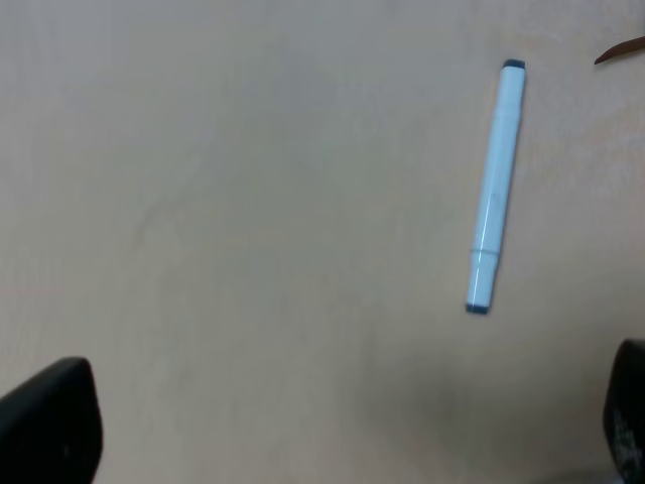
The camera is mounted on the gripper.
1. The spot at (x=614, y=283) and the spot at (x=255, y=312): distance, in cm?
22.5 cm.
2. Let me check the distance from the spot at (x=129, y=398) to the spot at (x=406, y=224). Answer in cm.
19.6 cm.
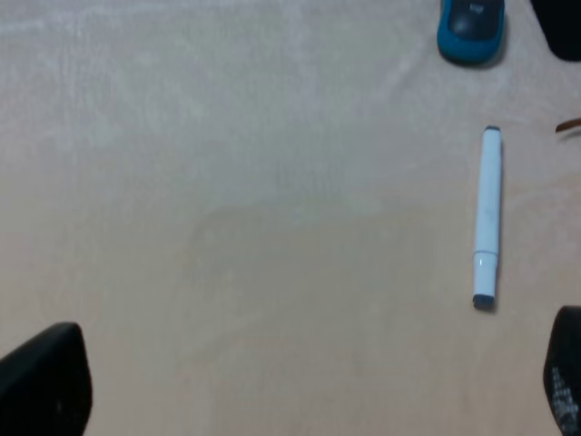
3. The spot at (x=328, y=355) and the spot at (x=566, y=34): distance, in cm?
38.0 cm.
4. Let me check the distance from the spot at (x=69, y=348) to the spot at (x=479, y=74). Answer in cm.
46.5 cm.
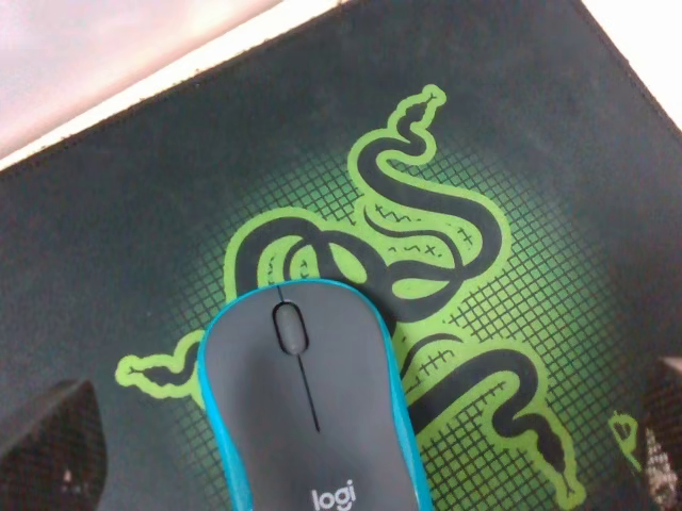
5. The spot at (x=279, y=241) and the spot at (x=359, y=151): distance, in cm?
4.5 cm.
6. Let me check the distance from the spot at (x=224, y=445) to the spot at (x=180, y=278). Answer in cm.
6.4 cm.
